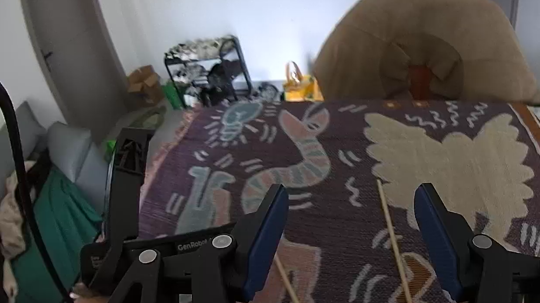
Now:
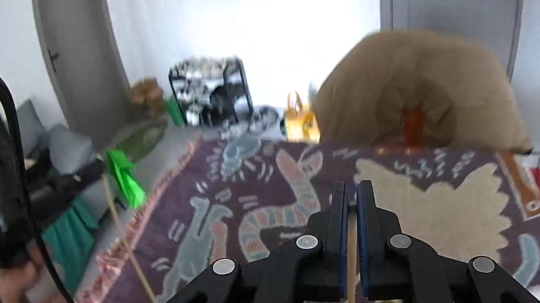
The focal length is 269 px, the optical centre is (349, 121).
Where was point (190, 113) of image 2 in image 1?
[188, 96]
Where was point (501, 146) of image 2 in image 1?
[512, 99]
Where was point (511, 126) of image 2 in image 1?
[522, 78]
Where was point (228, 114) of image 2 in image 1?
[226, 93]
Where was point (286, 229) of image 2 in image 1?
[294, 190]
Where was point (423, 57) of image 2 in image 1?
[426, 11]
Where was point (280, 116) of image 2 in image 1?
[280, 91]
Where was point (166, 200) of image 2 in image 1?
[164, 172]
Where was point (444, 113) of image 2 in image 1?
[451, 68]
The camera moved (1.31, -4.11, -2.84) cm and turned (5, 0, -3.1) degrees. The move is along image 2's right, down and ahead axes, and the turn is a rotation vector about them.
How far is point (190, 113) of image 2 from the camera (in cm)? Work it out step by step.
Same point in image 1: (188, 96)
Lens distortion: too large to triangulate
Estimated depth: about 192.1 cm
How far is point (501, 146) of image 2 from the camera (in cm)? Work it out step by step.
Same point in image 1: (512, 99)
Lens distortion: too large to triangulate
Estimated depth: about 50.9 cm
